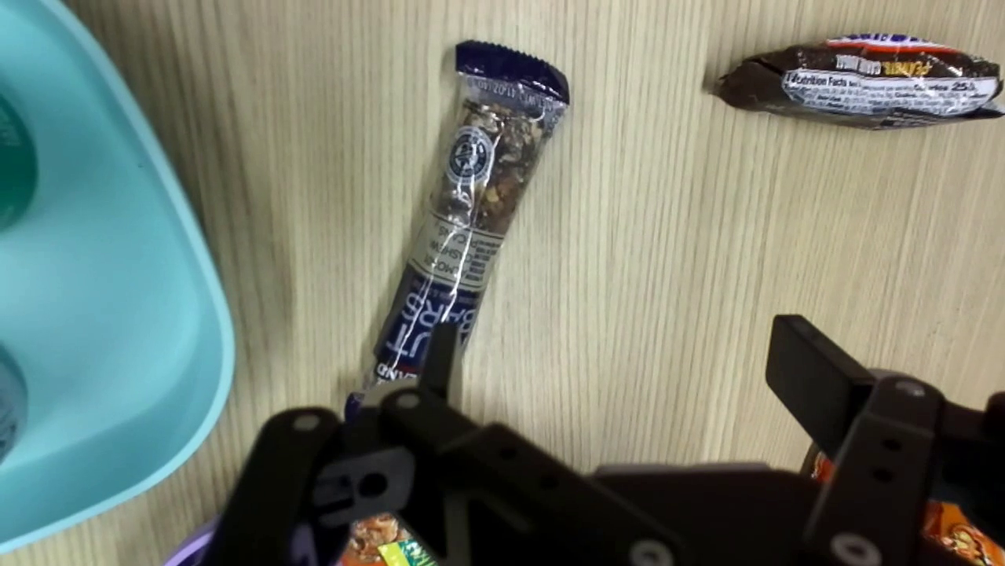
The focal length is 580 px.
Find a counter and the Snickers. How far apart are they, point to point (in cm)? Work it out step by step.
Counter: pixel (643, 221), depth ≈ 25.6 cm
Snickers: pixel (864, 83), depth ≈ 23.6 cm
Difference across the image ≈ 10.1 cm
Depth difference = 25.6 - 23.6 = 2.0 cm
Straight-line distance = sqrt(difference across the image^2 + depth difference^2) = sqrt(10.1^2 + 2.0^2) = 10.3 cm
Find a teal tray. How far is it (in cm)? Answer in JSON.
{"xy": [118, 314], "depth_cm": 20.8}
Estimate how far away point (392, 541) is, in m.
0.253
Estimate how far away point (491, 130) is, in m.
0.204
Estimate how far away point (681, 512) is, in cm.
8.8
